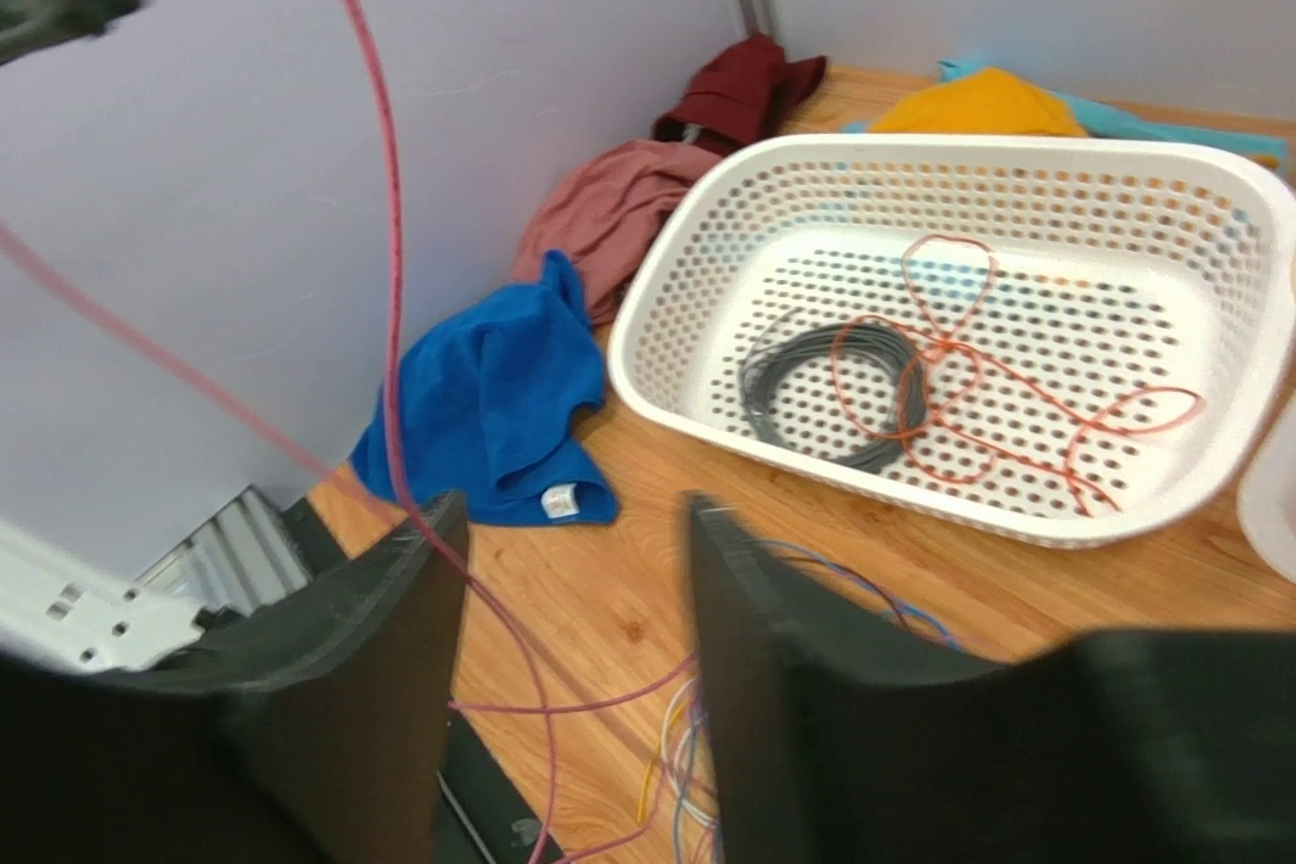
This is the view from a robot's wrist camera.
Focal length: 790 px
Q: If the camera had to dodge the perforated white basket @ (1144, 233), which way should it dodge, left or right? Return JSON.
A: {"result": "left"}
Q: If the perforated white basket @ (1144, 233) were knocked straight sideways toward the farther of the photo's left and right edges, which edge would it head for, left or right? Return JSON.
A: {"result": "left"}
